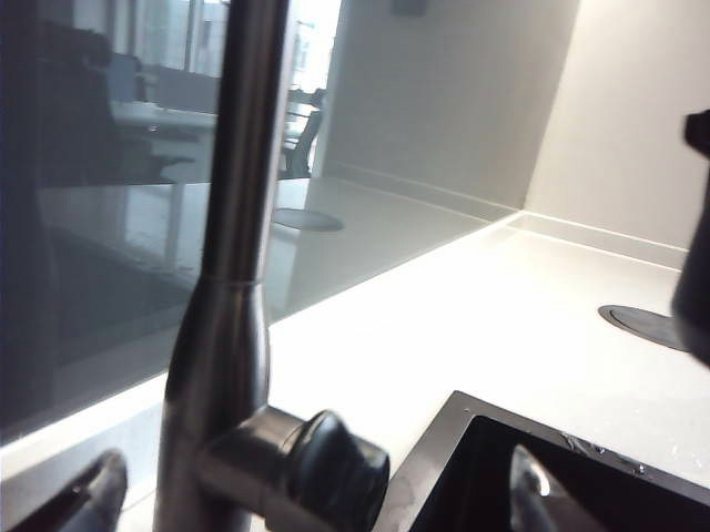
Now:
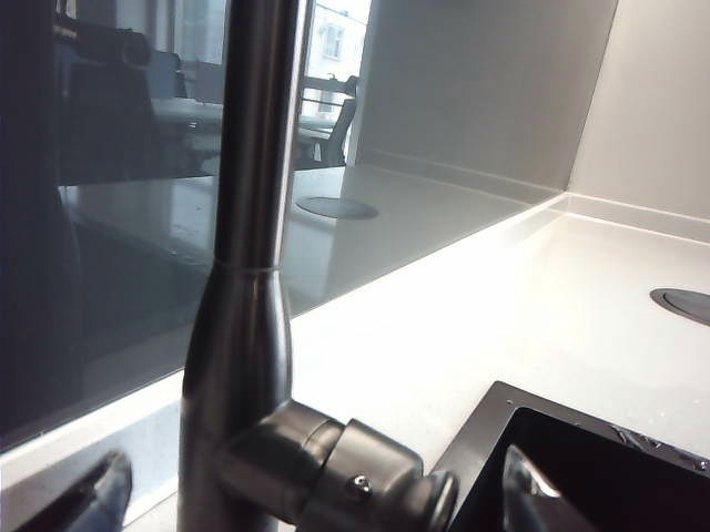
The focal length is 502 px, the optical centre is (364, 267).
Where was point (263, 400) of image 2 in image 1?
[242, 405]
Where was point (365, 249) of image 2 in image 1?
[333, 262]
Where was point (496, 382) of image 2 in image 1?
[455, 392]
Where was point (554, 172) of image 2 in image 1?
[510, 191]
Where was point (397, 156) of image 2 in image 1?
[365, 174]
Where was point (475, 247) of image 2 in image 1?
[436, 262]
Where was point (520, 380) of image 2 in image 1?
[476, 390]
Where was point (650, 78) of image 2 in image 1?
[601, 106]
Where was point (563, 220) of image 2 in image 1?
[518, 237]
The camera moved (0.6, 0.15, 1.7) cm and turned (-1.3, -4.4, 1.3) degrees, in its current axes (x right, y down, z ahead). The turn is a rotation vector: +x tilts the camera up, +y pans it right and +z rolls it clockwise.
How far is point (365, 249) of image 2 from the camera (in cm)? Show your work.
Match in image 1: (333, 262)
Lens distortion: small
Corrected for the turn = (333, 262) rotated by (1.3, 4.4, -1.3) degrees = (371, 251)
Shift in x = 371 - 365 = 6 px, too small to triangulate
Estimated depth ~ 45.2 cm
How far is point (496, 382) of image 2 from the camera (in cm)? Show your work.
Match in image 1: (455, 392)
Lens distortion: small
Corrected for the turn = (455, 392) rotated by (1.3, 4.4, -1.3) degrees = (498, 379)
Shift in y = 379 - 382 = -3 px, too small to triangulate
Estimated depth ~ 41.0 cm
